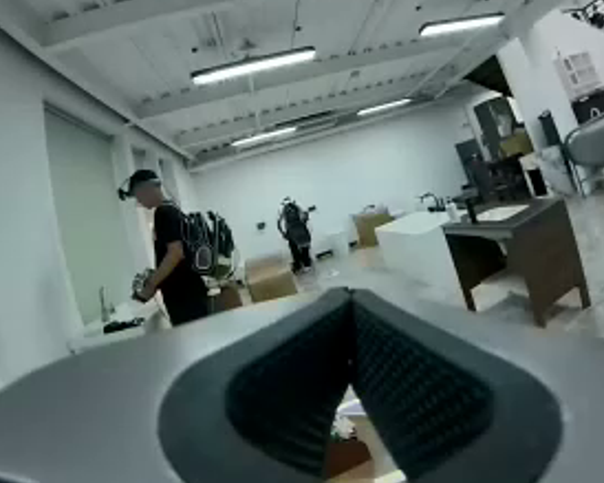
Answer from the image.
* **depth of pixel (395, 3):** 9 ft
* **depth of pixel (89, 298):** 9 ft
* **depth of pixel (600, 263):** 7 ft
* **depth of pixel (340, 135):** 18 ft
